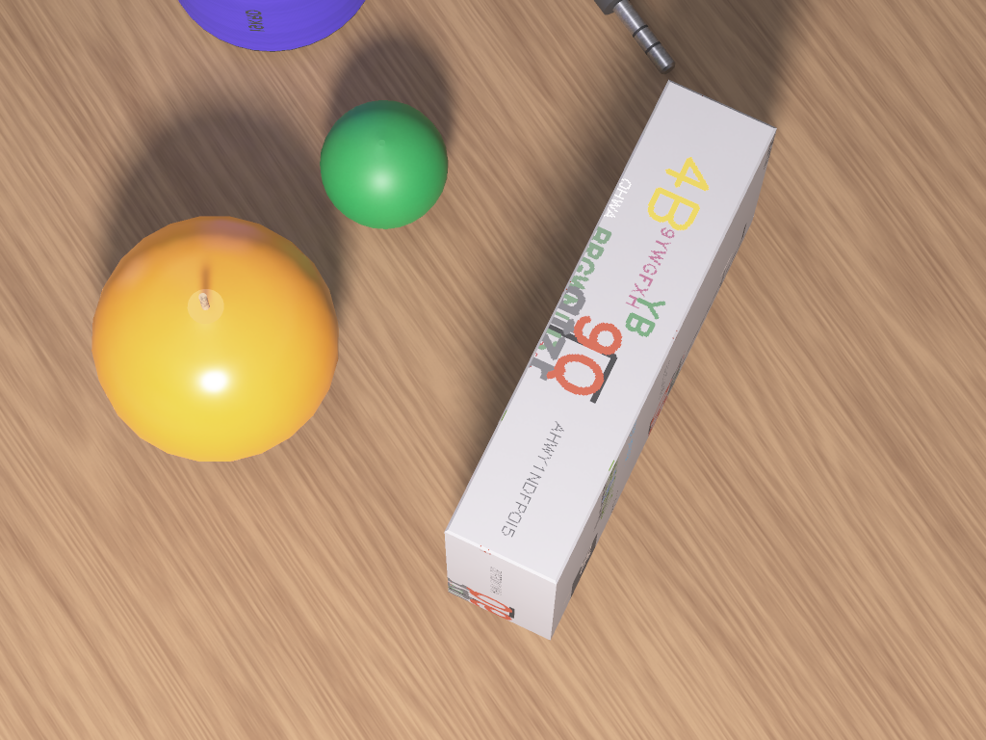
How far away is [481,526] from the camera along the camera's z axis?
897 mm

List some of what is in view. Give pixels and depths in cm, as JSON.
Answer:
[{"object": "box", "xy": [607, 360], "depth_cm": 91.1}, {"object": "plug", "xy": [639, 33], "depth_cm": 102.8}]

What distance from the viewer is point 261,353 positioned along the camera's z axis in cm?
93.6

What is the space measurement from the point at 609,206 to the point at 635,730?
17.4 centimetres

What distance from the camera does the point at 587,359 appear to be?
911mm

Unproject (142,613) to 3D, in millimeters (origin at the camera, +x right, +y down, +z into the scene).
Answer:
(-115, 80, 984)

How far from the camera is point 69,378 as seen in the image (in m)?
1.005

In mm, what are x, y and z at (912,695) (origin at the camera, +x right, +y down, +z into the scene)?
(136, 106, 977)

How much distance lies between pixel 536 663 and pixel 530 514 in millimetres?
97

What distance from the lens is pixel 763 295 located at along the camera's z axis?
39.88 inches

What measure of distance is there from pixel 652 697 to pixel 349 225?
19.0 centimetres

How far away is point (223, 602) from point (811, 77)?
270mm

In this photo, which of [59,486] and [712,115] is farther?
[59,486]

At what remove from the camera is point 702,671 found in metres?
0.979

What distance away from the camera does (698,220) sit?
0.923 m

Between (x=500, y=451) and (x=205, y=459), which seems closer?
(x=500, y=451)

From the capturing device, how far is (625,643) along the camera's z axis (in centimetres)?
98.1
